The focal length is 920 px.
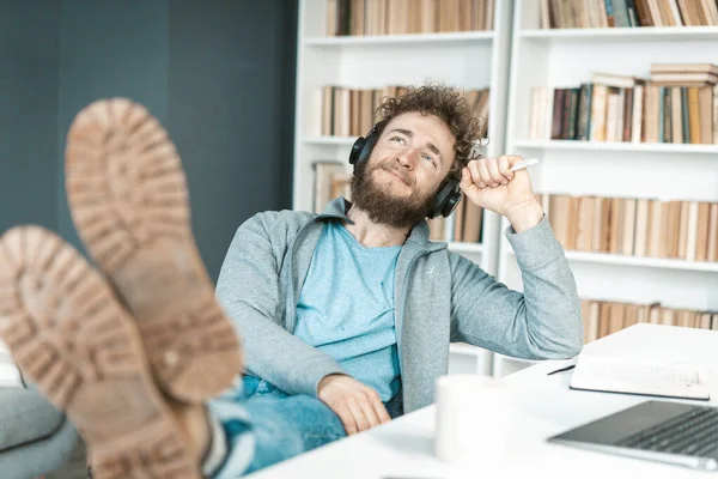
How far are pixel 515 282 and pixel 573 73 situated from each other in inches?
34.5

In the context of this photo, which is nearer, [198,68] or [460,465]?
[460,465]

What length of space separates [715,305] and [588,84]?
3.19ft

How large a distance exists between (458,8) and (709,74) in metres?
1.00

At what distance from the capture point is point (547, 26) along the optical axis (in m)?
3.54

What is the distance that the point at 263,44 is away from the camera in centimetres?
396

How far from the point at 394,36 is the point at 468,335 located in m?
2.06

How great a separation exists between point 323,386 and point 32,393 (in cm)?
93

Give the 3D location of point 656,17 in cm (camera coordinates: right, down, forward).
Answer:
(109, -81, 336)

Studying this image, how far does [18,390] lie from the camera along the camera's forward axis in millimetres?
2092

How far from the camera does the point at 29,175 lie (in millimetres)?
3438

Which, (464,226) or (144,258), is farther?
(464,226)

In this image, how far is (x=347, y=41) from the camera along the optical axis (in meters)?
3.84

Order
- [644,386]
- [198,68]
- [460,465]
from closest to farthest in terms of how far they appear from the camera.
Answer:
[460,465], [644,386], [198,68]

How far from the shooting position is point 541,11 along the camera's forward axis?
139 inches

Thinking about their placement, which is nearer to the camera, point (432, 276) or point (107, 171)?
point (107, 171)

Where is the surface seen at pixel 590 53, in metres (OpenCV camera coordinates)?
(0.93, -0.74, 3.67)

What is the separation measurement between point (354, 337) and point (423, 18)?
2.20 metres

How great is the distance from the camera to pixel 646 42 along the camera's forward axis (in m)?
3.56

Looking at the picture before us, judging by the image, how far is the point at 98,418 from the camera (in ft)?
2.49

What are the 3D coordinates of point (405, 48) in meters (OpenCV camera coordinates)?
(0.20, -0.84, 4.02)

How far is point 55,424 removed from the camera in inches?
87.0

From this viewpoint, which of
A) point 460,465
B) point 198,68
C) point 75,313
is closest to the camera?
point 75,313
